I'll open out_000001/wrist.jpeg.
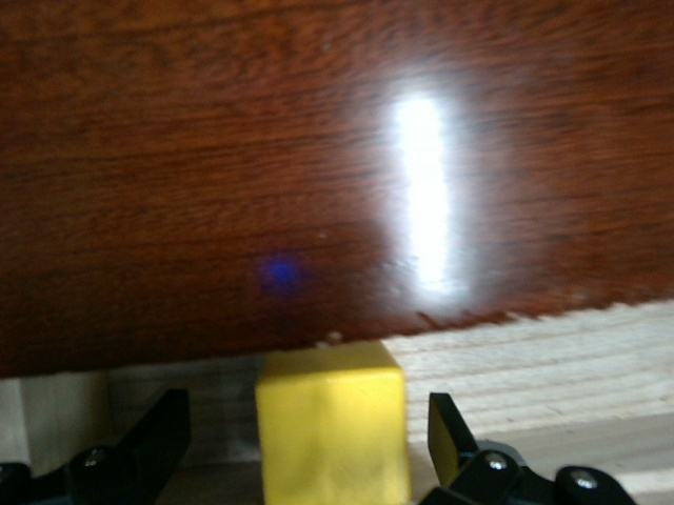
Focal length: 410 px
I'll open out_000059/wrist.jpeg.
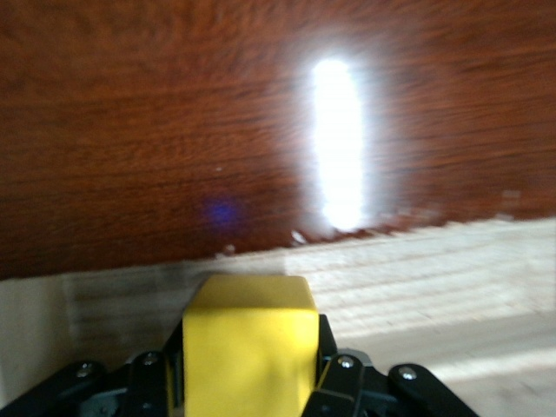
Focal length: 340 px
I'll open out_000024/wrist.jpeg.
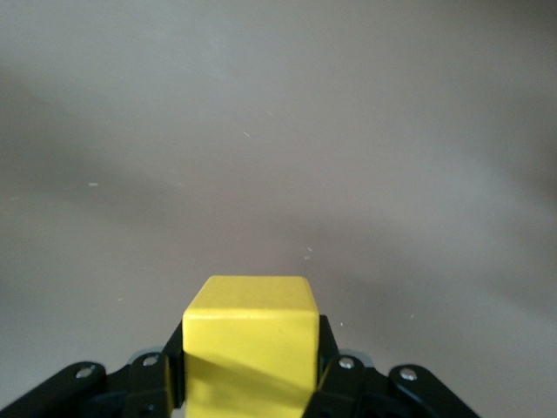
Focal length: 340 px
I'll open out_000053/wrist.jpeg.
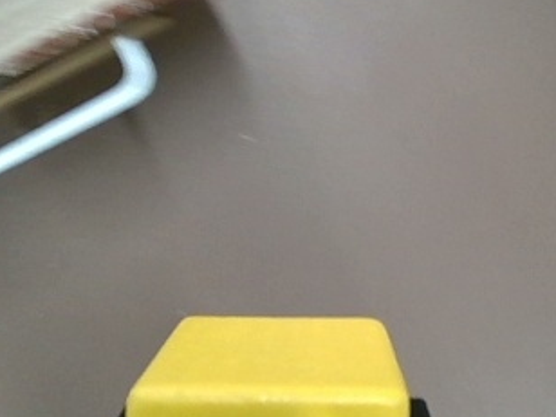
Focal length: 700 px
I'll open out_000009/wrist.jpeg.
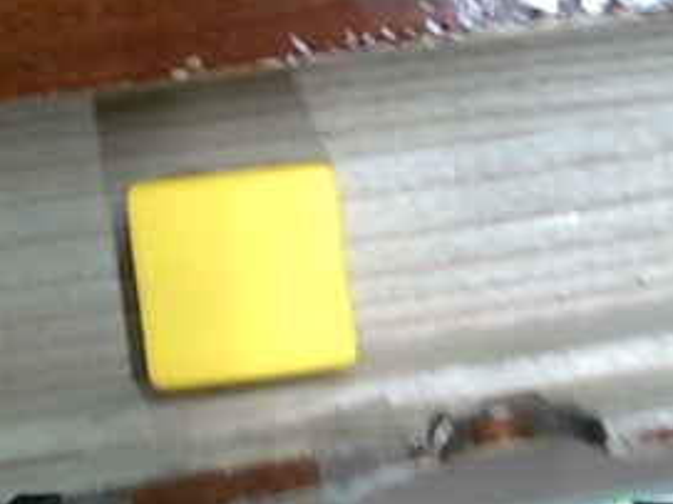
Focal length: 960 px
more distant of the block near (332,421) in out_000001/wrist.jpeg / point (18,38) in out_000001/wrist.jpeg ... the block near (332,421) in out_000001/wrist.jpeg
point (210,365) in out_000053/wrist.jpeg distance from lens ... 137 millimetres
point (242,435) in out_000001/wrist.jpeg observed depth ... 177 millimetres
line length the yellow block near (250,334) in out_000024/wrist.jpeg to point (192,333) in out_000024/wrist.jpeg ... 21 millimetres
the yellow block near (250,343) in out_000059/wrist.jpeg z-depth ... 123 millimetres
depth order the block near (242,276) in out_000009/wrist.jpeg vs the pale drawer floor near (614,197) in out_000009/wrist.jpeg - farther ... the pale drawer floor
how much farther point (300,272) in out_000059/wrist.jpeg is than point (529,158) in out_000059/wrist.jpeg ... 81 millimetres
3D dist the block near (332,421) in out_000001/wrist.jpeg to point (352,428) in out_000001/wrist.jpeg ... 7 millimetres
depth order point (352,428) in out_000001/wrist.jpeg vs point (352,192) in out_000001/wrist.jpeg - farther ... point (352,428) in out_000001/wrist.jpeg
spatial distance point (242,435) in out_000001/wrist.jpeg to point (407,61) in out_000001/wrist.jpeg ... 160 millimetres
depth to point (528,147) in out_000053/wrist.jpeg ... 553 millimetres
